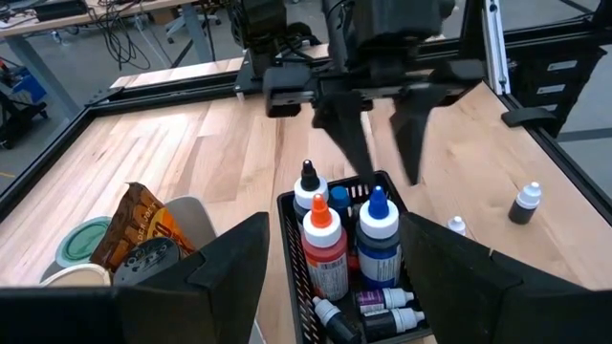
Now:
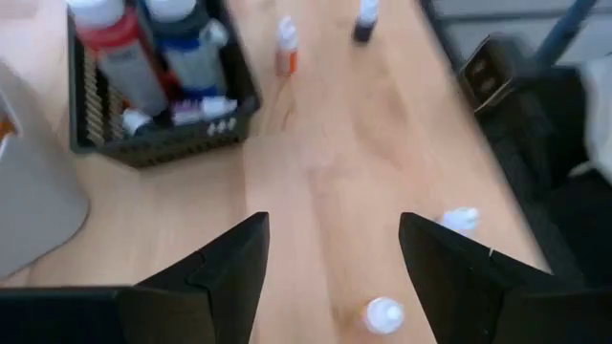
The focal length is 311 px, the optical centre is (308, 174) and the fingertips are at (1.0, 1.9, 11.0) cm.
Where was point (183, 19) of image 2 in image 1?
[386, 237]
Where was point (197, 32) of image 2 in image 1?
[395, 245]
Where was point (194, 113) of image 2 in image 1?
[380, 308]
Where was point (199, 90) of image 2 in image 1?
[381, 282]
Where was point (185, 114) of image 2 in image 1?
[371, 307]
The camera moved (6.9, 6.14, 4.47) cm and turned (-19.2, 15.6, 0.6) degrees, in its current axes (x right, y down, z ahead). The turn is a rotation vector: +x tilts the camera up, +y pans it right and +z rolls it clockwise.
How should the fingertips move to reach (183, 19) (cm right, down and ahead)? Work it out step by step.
Same point in image 1: (386, 237)
Lens distortion: small
Without the rotation = (386, 237) rotated by (19.2, -15.6, -0.6) degrees = (299, 130)
Parallax in x = 299 - 183 = 116 px
Pixels from centre = 299 - 308 = -9 px
Depth = (focal length · move right - pixels from centre · move ahead) / parallax = (311 · 6.9 - (-9) · 4.47) / 116 = (2145.9 - (-40.23)) / 116 = 2186.13 / 116 = 18.8 cm
Right of the camera ≈ -7.7 cm
Down from the camera ≈ -9.5 cm
From the fingertips = (right, down, depth) - fingertips = (-7.7, -9.5, 18.8) - (1.0, 1.9, 11.0) = (-8.7, -11.4, 7.8) cm
Between the fingers? no
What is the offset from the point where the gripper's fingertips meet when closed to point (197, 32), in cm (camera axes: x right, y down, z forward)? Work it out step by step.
Same point in image 1: (395, 245)
Lens distortion: small
Without the rotation = (395, 245) rotated by (19.2, -15.6, -0.6) degrees = (307, 138)
Parallax in x = 307 - 197 = 110 px
Pixels from centre = 307 - 308 = -1 px
Depth = (focal length · move right - pixels from centre · move ahead) / parallax = (311 · 6.9 - (-1) · 4.47) / 110 = (2145.9 - (-4.47)) / 110 = 2150.37 / 110 = 19.5 cm
Right of the camera ≈ -7.0 cm
Down from the camera ≈ -9.1 cm
From the fingertips = (right, down, depth) - fingertips = (-7.0, -9.1, 19.5) - (1.0, 1.9, 11.0) = (-8.0, -11.0, 8.5) cm
Between the fingers? no
